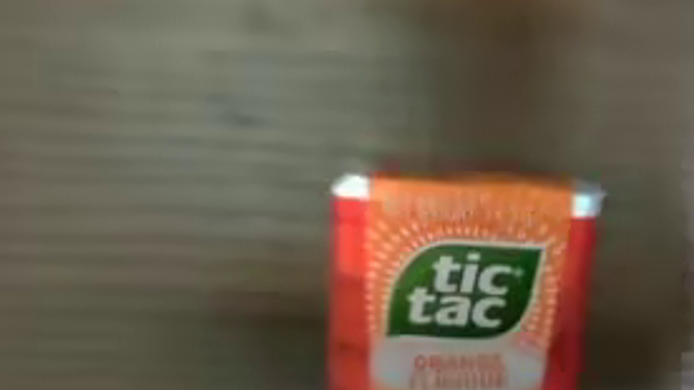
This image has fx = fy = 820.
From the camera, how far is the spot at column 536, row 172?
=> 12.9 centimetres
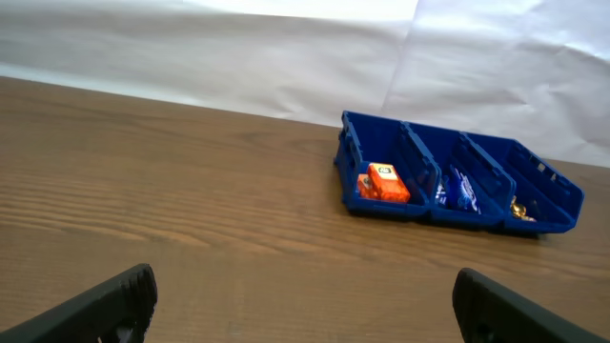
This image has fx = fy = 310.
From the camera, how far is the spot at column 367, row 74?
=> 55.7 centimetres
